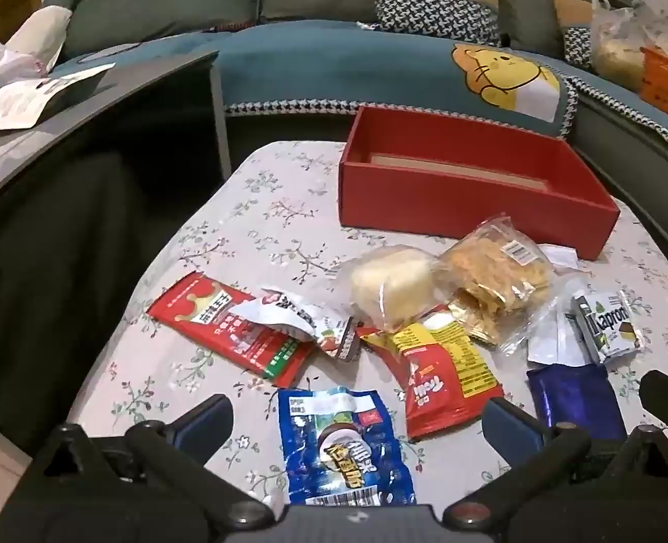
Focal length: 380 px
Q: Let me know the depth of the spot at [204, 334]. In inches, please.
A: 10.2 inches
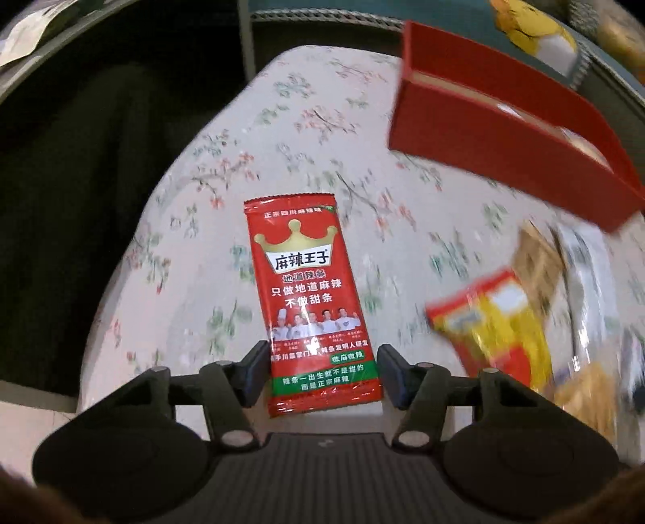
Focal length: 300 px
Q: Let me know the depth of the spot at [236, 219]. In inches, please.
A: 7.6 inches
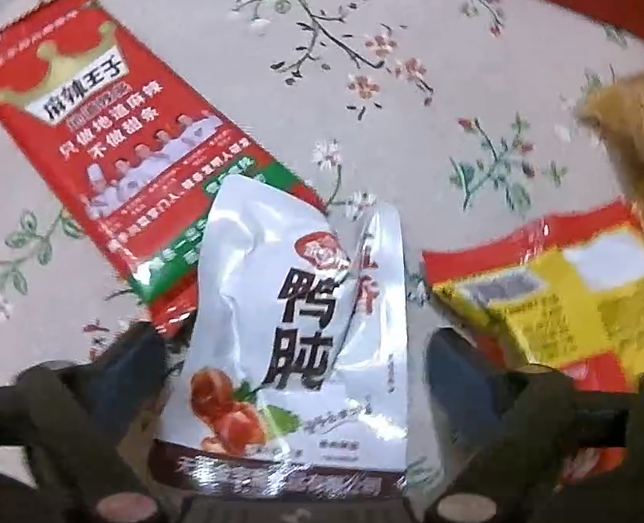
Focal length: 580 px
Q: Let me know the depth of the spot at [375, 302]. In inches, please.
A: 6.1 inches
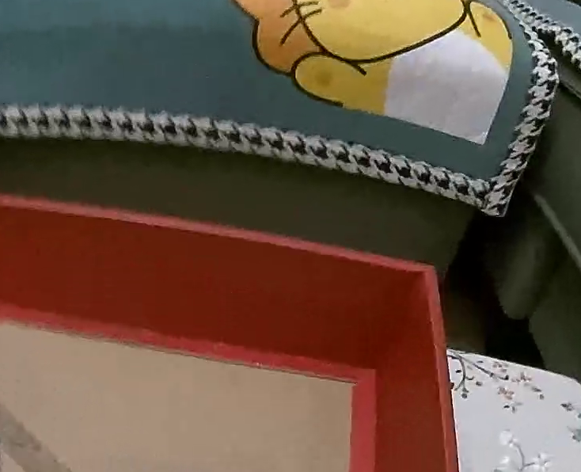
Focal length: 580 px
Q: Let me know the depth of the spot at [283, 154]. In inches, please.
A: 18.5 inches
